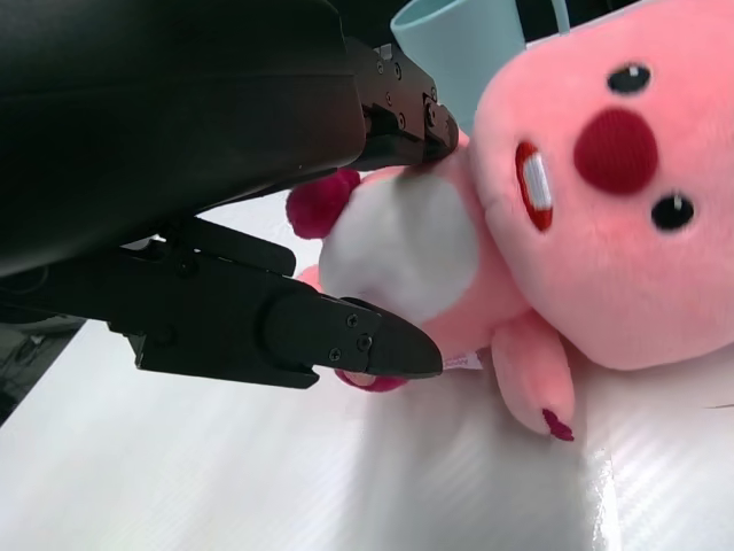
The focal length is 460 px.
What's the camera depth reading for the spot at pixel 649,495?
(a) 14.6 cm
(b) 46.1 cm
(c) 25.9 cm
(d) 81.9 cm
a

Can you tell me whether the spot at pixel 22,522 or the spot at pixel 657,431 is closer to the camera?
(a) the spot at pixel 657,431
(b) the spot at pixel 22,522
a

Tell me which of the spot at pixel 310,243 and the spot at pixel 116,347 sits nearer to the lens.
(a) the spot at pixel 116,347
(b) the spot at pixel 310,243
b

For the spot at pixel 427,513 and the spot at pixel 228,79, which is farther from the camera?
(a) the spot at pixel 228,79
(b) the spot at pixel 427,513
b

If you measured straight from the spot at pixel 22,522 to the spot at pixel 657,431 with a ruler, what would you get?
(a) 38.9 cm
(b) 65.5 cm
a

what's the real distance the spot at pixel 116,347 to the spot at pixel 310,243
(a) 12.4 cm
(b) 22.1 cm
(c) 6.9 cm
b

